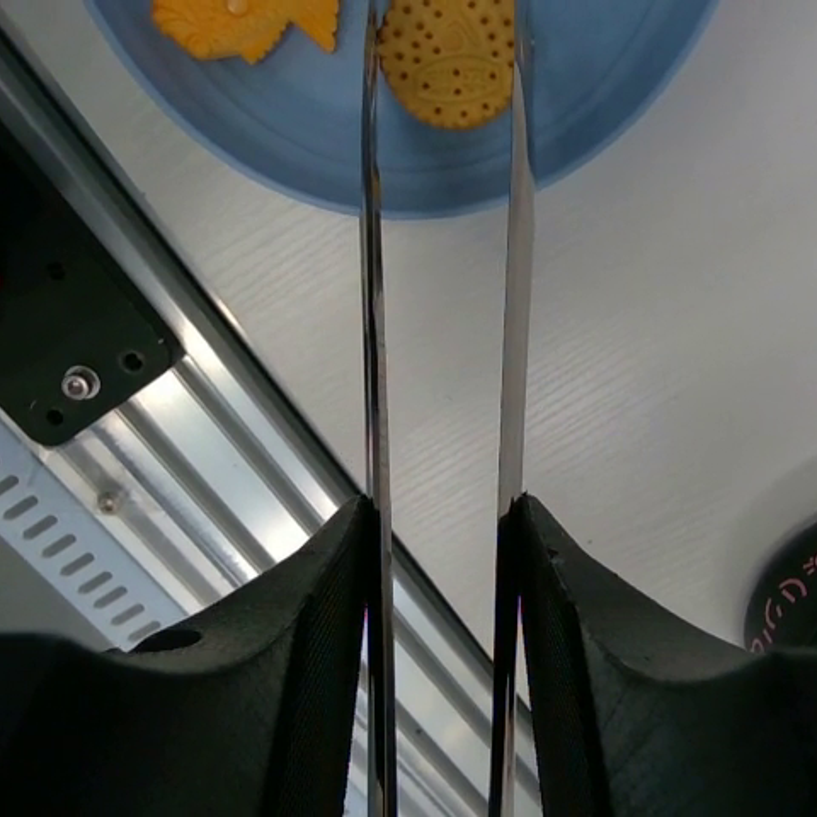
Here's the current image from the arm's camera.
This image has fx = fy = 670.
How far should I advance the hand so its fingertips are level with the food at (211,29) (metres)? 0.136 metres
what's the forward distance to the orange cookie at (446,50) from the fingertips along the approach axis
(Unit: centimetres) 13.9 centimetres
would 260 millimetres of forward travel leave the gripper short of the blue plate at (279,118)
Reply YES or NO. NO
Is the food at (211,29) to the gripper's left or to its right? left
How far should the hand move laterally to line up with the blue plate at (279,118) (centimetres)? 5.5 centimetres left
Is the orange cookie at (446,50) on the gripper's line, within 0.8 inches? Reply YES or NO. NO
